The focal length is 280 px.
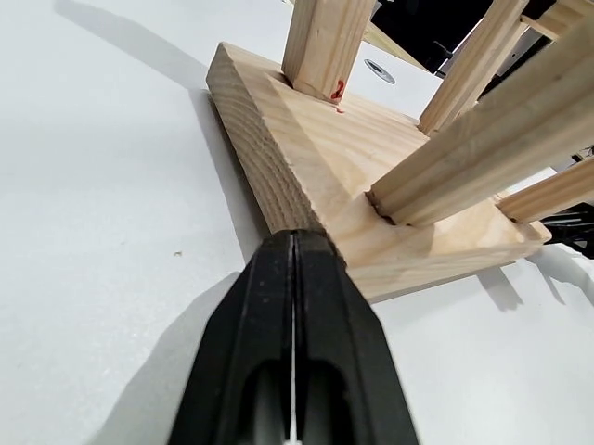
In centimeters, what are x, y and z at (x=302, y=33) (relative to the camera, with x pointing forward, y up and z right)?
(15.1, 10.5, 0.4)

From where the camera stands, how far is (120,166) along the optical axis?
0.11 metres

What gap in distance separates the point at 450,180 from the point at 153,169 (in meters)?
0.11

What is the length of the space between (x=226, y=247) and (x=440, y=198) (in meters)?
0.08

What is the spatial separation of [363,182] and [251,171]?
0.05 m

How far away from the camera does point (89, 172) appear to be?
0.10 m

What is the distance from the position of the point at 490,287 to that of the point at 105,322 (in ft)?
0.74

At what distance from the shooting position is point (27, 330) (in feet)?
0.23

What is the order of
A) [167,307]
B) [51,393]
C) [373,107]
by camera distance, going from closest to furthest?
[51,393] < [167,307] < [373,107]

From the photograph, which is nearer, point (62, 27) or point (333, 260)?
point (333, 260)

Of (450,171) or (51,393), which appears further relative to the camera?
(450,171)

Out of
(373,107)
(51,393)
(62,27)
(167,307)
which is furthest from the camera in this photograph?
(373,107)

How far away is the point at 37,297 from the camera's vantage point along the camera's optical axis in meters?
0.07

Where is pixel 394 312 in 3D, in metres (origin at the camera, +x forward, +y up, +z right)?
(0.134, -0.040, 0.048)

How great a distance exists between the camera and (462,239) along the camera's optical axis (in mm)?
136

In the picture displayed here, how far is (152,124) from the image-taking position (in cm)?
13.3

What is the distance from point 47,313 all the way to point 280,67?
168 mm

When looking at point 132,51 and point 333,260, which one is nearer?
point 333,260

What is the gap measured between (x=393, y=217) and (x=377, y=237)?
1.6 centimetres

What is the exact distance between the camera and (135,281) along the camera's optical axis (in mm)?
88

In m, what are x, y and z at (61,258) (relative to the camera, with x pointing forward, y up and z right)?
(0.082, -0.009, -0.068)

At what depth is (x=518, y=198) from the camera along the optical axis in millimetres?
206

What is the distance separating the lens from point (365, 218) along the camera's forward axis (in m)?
0.11
